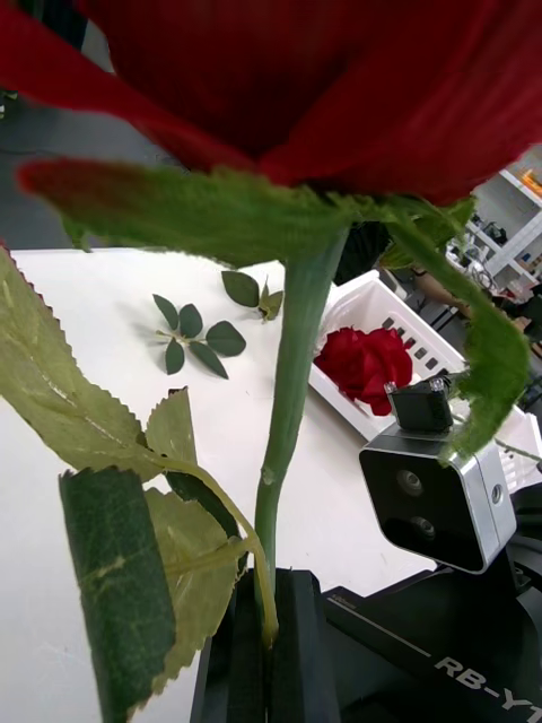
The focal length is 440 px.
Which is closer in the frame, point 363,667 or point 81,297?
point 363,667

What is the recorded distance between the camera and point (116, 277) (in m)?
0.52

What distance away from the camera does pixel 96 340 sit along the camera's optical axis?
1.411 ft

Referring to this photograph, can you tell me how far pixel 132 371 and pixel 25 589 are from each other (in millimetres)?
214

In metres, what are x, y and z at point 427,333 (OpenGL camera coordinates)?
(0.265, 0.047, -0.738)

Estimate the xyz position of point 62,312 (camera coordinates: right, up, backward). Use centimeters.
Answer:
(-20.0, 4.8, -42.8)

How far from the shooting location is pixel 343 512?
469 millimetres

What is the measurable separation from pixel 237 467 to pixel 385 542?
18.8 centimetres

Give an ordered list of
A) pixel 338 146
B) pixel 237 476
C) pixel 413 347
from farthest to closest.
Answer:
pixel 413 347
pixel 237 476
pixel 338 146

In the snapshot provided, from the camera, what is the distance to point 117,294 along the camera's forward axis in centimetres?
49.8

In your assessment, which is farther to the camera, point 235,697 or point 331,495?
point 331,495

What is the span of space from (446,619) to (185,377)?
35.5cm

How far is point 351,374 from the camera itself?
0.56 meters

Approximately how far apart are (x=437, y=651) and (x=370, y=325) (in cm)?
66.5

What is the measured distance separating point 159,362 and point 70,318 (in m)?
0.10

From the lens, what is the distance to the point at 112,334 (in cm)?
44.8

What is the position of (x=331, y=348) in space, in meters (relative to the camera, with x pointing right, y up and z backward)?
(0.087, 0.019, -0.615)

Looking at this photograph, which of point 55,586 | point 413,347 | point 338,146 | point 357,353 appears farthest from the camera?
point 413,347

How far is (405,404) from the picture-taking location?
0.506ft

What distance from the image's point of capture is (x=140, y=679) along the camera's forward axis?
0.226ft

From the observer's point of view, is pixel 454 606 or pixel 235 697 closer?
pixel 235 697

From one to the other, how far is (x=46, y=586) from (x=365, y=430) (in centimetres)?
39.3

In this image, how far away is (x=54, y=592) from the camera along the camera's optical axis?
263 mm
